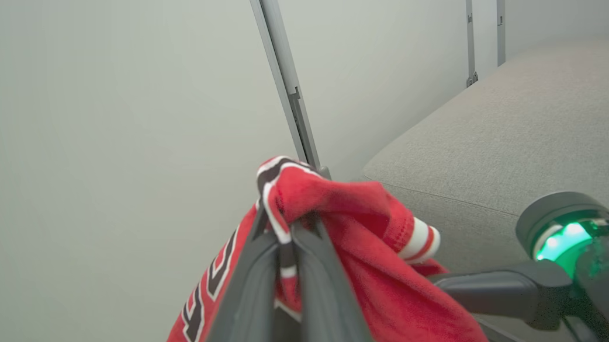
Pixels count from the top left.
### What's the depth to point (467,105) in centimeters?
It's 69.0 centimeters away.

### Quick one: depth of point (587,34) in centimeters?
Somewhere near 103.9 centimeters.

### Can you tell how far point (139,191) is from the camera in centimeters?
Looks like 56.9 centimeters.

